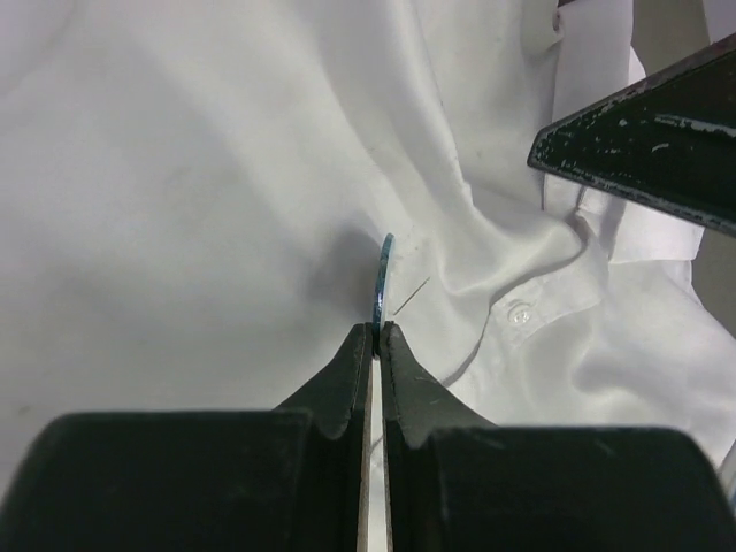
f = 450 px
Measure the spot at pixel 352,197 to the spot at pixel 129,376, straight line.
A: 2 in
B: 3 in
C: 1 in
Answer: B
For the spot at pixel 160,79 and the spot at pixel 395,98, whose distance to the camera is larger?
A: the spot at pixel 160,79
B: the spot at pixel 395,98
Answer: B
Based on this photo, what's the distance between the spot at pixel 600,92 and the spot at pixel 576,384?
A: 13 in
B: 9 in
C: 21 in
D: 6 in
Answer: D
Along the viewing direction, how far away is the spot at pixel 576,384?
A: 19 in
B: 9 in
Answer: B
